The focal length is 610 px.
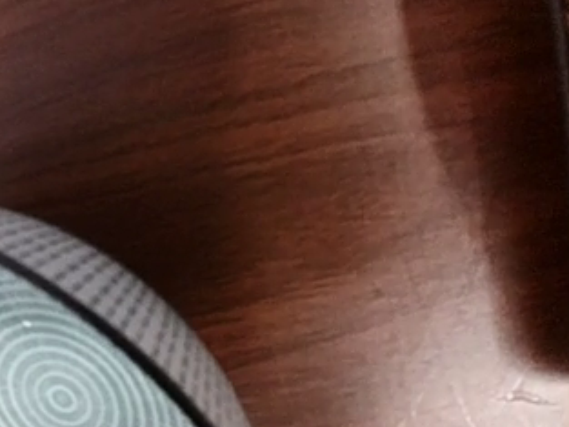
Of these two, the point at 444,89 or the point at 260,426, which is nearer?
the point at 444,89

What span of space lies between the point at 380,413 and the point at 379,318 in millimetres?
24

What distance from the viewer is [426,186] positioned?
116 millimetres

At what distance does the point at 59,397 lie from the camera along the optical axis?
4.98 inches

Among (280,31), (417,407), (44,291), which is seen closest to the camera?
(44,291)

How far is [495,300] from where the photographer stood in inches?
4.78

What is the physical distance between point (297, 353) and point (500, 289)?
4.5 centimetres

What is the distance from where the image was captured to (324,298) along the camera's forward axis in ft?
0.406

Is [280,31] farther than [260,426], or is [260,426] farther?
[260,426]

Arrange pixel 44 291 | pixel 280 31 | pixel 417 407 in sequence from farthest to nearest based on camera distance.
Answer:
pixel 417 407, pixel 280 31, pixel 44 291

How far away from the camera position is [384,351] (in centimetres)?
12.6

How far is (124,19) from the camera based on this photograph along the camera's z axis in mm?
110

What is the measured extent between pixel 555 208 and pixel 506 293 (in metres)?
0.020

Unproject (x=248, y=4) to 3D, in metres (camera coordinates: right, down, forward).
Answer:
(-0.006, -0.038, 0.108)

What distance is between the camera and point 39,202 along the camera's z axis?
122 mm

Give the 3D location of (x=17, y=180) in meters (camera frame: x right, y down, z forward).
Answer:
(-0.057, -0.007, 0.121)

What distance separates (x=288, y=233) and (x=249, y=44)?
37 millimetres

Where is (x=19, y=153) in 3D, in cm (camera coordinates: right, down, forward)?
(-5.5, -1.3, 11.9)

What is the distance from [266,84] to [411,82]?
0.027 meters

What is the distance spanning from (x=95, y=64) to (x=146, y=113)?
0.014 meters

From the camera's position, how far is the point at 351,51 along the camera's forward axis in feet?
0.360

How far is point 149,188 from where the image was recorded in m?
0.120

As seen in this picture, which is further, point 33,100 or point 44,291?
point 33,100
